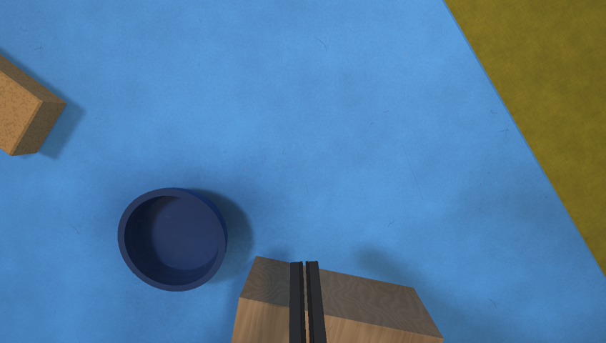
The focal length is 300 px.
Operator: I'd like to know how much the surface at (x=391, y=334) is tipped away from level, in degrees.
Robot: 0
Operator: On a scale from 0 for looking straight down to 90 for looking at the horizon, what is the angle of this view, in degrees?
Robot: 11
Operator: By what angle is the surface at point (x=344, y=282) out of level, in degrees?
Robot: 90
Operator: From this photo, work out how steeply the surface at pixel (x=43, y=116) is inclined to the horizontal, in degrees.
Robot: 90
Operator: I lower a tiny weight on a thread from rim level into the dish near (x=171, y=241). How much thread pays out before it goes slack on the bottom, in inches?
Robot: 0.5
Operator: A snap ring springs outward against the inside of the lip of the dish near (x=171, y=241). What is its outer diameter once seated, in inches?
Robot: 1.9
